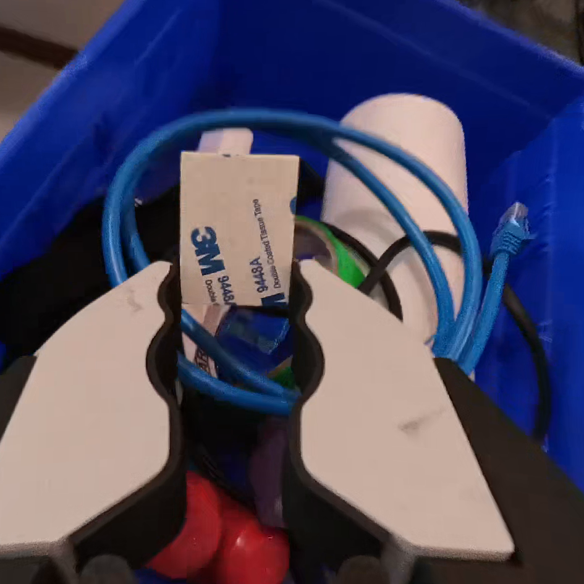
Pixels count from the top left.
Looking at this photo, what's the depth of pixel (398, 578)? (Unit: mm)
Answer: 66 mm
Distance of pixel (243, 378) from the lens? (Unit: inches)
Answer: 6.1 in
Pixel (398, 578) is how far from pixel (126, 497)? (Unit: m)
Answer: 0.037 m
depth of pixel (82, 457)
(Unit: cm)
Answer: 7.0 cm
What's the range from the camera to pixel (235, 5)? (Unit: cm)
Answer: 27.5 cm
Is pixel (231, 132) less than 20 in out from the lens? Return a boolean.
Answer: true
